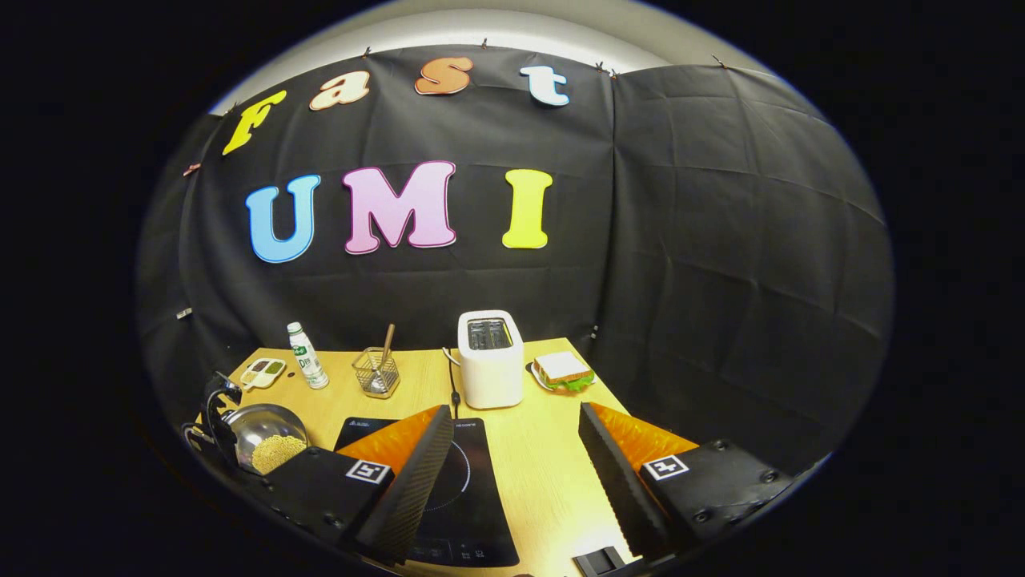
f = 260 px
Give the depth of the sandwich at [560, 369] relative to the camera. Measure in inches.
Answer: 21.9 in
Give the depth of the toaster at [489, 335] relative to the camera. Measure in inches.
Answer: 21.0 in
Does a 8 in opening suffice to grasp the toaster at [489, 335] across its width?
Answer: yes
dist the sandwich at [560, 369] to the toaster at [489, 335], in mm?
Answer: 187 mm
